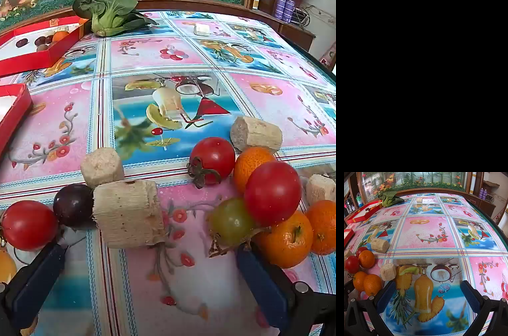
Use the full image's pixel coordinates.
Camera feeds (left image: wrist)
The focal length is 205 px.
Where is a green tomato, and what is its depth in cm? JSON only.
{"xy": [231, 220], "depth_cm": 10.0}
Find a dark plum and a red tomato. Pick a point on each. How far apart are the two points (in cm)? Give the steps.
Dark plum: pixel (74, 203), depth ≈ 10.3 cm
Red tomato: pixel (29, 225), depth ≈ 9.5 cm
Difference in the image plane ≈ 2.7 cm
Depth difference = 10.3 − 9.5 = 0.8 cm
Distance = √(difference in the image plane² + depth difference²) = √(2.7² + 0.8²) = 2.8 cm
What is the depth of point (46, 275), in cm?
8.4
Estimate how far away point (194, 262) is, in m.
0.109
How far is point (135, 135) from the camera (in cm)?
16.1
